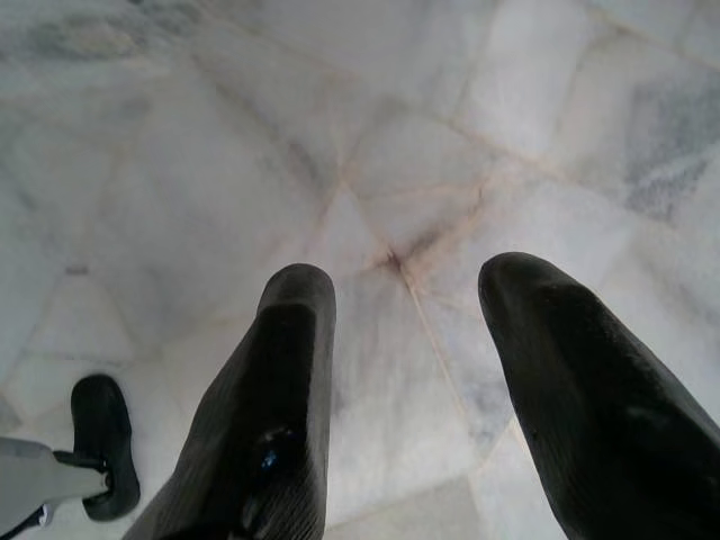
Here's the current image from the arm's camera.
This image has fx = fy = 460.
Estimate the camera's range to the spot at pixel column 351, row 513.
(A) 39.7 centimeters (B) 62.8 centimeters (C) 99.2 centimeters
(B) 62.8 centimeters
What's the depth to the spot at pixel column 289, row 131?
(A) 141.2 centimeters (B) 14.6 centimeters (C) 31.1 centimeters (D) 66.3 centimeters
(D) 66.3 centimeters
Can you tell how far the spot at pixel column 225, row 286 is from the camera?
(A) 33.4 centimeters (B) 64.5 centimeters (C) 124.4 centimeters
(B) 64.5 centimeters
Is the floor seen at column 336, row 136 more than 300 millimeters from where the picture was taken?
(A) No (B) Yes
(B) Yes
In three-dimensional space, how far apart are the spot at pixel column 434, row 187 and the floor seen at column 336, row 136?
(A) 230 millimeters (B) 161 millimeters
(B) 161 millimeters
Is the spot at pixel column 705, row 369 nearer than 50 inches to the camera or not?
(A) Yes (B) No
(A) Yes
